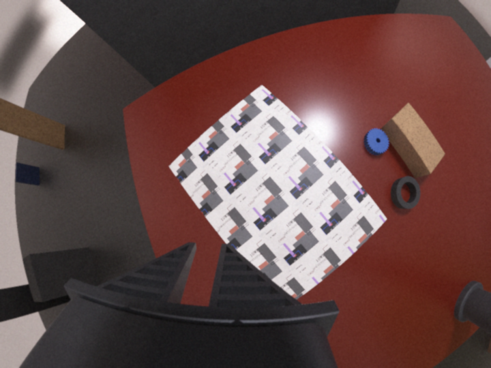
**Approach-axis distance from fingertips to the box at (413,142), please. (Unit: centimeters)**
12.8

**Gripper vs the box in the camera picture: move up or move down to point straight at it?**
up

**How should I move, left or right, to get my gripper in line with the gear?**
right

